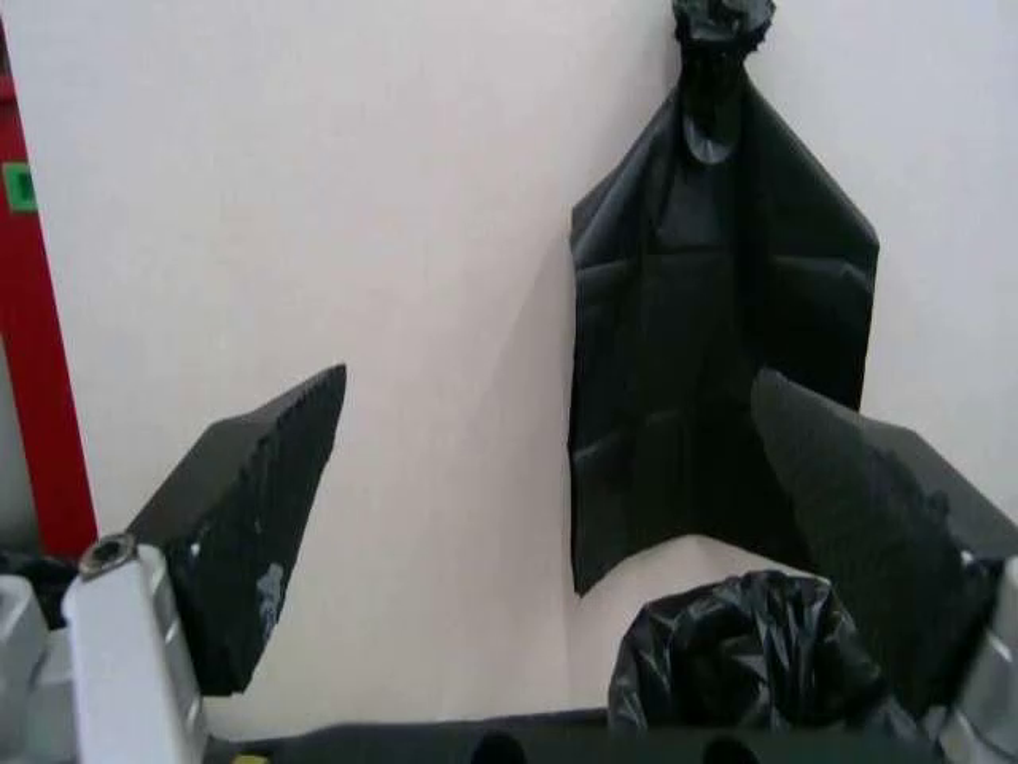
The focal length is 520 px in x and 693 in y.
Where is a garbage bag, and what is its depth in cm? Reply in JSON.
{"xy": [726, 258], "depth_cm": 49.5}
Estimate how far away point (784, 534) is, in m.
0.515
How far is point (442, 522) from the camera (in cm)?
52.6
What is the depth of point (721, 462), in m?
0.533
